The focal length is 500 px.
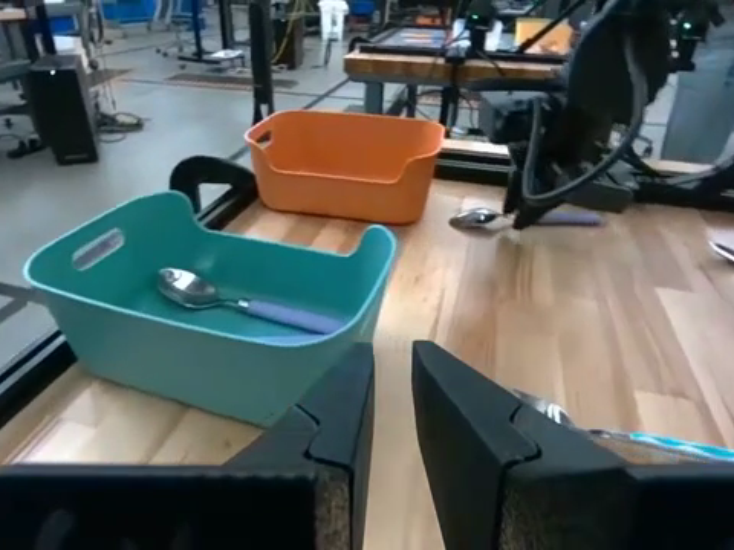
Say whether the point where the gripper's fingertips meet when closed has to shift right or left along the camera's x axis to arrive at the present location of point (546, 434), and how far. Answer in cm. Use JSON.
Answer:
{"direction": "right", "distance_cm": 1.7}

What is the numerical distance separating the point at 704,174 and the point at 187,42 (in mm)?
6288

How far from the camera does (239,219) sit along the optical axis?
0.522 m

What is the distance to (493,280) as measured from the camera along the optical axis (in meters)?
0.437

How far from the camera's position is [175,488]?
0.111 feet

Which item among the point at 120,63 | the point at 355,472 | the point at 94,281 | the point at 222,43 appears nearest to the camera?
the point at 355,472

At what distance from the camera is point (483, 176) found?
0.637 metres

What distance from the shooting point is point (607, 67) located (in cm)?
35.1

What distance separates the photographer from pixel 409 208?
20.11 inches

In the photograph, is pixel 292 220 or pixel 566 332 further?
pixel 292 220

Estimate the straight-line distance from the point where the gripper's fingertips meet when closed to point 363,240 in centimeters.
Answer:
23.8

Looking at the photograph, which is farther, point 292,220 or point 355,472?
point 292,220

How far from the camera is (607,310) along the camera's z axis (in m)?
0.404

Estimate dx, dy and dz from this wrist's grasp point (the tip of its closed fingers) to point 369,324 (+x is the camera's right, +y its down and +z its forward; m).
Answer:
(-0.006, 0.009, 0.180)

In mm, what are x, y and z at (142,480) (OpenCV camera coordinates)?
(-16, 14, 34)

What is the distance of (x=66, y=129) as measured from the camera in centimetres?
303.5

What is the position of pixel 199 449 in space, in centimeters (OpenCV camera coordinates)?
(-9.3, 9.8, 27.2)

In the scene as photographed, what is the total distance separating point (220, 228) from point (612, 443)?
388mm

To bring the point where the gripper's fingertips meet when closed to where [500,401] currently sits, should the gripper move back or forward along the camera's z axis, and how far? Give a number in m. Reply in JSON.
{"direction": "back", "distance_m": 0.034}

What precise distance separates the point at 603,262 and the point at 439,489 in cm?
44.4

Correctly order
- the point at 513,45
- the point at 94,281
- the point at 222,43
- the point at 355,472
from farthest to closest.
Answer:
the point at 222,43 → the point at 513,45 → the point at 94,281 → the point at 355,472

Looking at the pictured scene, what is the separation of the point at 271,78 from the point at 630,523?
3.711 meters

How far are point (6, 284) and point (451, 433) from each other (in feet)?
7.648

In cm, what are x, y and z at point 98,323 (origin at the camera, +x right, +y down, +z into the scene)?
(-14.7, 2.6, 26.5)

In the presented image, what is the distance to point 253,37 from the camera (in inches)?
128.87

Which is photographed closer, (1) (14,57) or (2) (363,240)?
(2) (363,240)

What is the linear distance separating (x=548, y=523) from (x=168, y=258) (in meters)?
0.379
